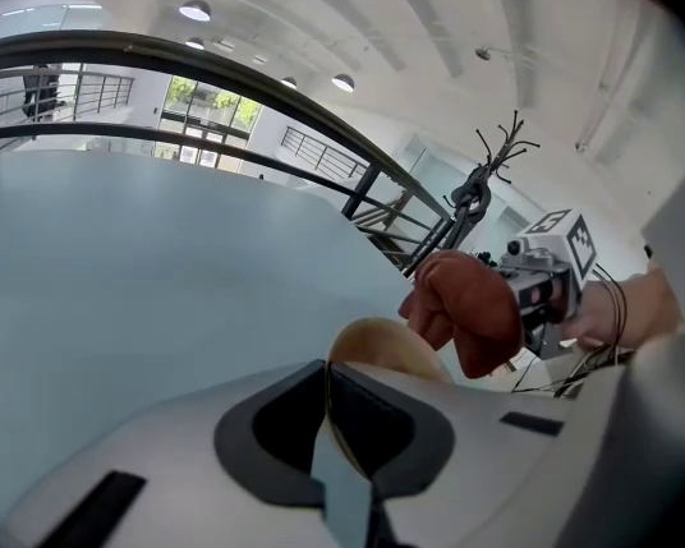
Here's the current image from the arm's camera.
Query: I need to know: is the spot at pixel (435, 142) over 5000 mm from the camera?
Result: No.
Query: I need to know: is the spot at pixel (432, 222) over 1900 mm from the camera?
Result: Yes.
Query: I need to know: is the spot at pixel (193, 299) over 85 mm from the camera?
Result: Yes.
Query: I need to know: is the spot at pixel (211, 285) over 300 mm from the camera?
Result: No.
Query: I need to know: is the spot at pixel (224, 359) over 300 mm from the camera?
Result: No.
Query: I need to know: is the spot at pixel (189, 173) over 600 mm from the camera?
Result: No.
